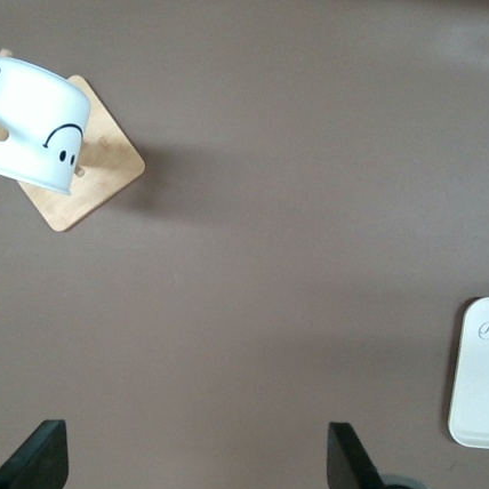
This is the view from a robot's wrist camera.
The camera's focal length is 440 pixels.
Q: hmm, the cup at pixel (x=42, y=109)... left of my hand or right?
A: left
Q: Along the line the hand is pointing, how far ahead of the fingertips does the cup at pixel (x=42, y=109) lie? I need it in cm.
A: approx. 19.5 centimetres
